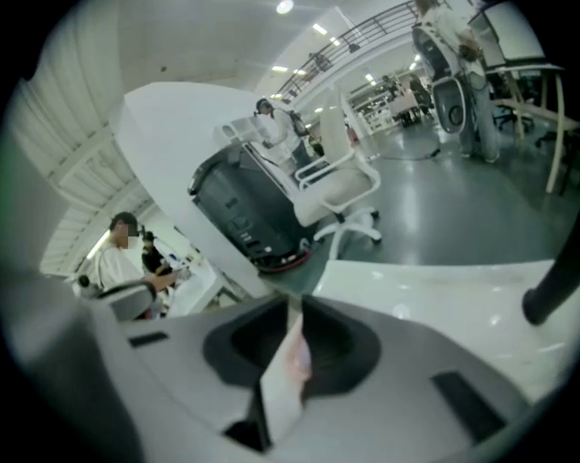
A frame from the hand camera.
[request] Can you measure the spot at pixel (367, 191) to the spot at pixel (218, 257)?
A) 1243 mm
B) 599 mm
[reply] A
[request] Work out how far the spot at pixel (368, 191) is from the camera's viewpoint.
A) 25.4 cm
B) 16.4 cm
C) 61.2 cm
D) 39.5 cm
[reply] C
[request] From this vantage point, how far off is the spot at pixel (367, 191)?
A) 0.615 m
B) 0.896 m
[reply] A
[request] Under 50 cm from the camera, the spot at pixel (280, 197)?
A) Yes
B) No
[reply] B
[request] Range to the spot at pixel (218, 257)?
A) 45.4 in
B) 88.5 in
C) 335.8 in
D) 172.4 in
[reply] A
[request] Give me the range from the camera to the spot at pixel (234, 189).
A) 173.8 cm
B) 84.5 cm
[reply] B
